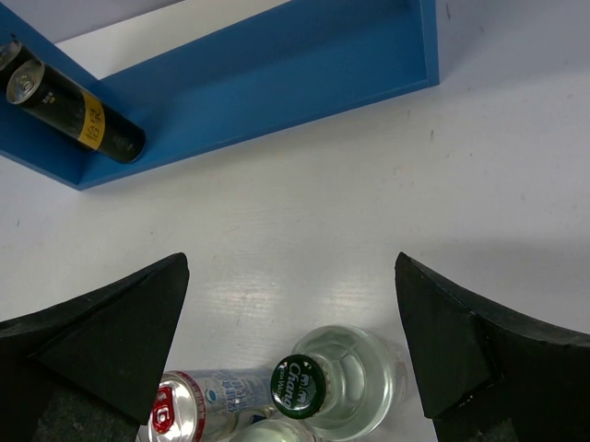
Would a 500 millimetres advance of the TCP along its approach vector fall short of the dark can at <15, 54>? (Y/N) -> N
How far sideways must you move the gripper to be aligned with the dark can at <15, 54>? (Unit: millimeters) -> left: 314 millimetres
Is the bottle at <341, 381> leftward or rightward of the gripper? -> right
